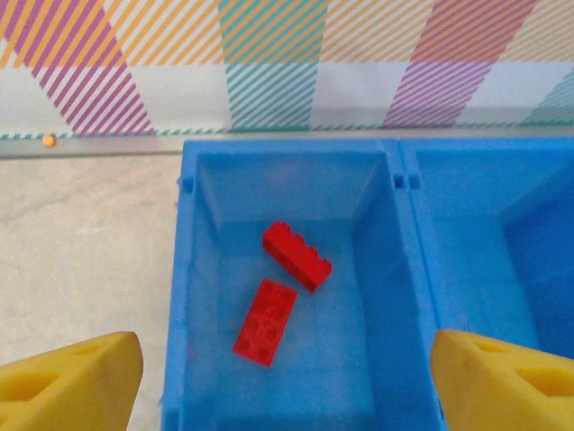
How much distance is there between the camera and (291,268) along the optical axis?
0.307 meters

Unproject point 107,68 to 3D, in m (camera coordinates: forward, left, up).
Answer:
(0.317, 0.163, 0.133)

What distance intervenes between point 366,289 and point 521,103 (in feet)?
0.965

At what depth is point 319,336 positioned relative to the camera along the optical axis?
29.9cm

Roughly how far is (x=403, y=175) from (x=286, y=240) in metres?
0.111

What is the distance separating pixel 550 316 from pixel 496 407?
29.3cm

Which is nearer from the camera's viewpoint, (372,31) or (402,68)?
(372,31)

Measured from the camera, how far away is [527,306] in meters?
0.318

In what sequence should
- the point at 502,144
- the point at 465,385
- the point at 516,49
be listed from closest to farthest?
1. the point at 465,385
2. the point at 502,144
3. the point at 516,49

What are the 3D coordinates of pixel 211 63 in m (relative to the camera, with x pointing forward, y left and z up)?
(0.321, 0.069, 0.139)

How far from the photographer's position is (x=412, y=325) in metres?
0.212

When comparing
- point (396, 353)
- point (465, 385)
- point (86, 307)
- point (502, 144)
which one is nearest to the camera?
point (465, 385)

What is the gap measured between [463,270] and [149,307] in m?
0.287

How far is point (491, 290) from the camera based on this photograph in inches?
12.76

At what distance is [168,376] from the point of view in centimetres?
18.2

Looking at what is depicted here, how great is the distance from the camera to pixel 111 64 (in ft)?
1.025

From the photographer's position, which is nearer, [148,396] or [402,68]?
[148,396]

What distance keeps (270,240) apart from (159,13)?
0.660 ft

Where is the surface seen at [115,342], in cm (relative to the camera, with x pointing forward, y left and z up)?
(8.2, 4.0, -3.0)

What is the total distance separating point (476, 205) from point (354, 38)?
19.0cm

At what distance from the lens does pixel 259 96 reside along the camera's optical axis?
1.190 ft

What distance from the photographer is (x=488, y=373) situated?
0.069m
